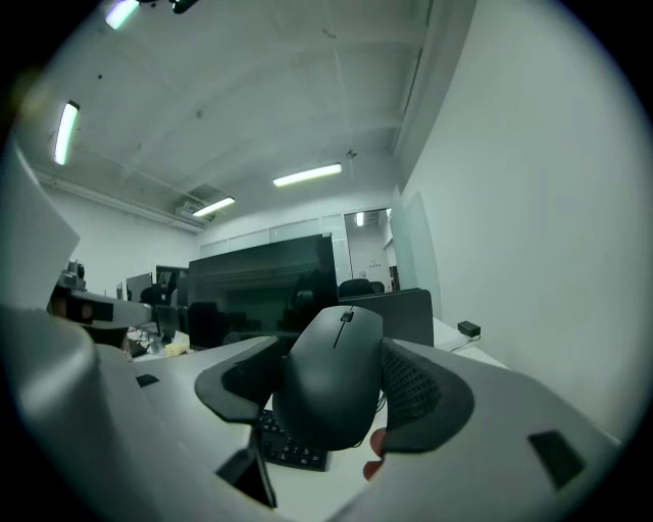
Could you estimate how far the dark grey mouse @ (332, 383) is from the camera in centimeters?

7cm, roughly.

Could you estimate how far the spot at (391, 215) is from the camera in centimeters?

300cm, roughly.

Could you estimate how far the spot at (448, 224) is from the camera in centimeters?

152cm, roughly.

Could you estimate how far the spot at (293, 324) is from the camera in centimeters?

43cm, roughly.

Could you estimate how far the spot at (425, 181) is from the camera in centimeters?

185cm, roughly.

Could you estimate how far the spot at (244, 241) is from the camera in centimeters?

374cm, roughly.

Range to the spot at (438, 207) in centimeters?

I'd say 168cm.

